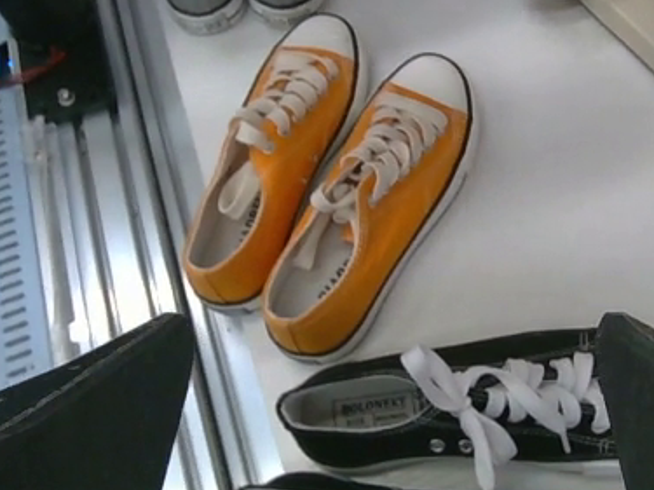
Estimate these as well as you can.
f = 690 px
Quick one, camera's view: which side of the black shoe near (511,398) is farther from the gripper, left or right?

Right

In a top-to-bottom list of what's in the photo, would the black shoe near (511,398) be placed ahead of the orange shoe near (400,171)?

No

Which half of the picture would contain the black shoe near (511,398), left or right, after a flip that keeps the left and right edges where they are?

Right

